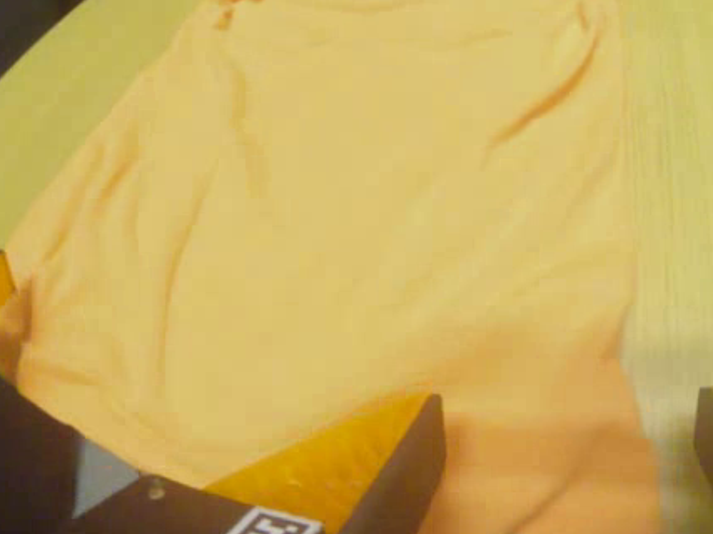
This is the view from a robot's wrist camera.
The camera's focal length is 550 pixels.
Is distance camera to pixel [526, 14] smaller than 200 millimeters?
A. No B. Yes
A. No

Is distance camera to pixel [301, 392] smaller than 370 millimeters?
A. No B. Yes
B. Yes

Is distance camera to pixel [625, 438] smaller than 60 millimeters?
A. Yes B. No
B. No

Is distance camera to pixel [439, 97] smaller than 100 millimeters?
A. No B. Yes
A. No

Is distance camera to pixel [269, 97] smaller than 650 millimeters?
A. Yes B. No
A. Yes

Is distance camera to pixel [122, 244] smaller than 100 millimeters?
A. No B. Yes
A. No

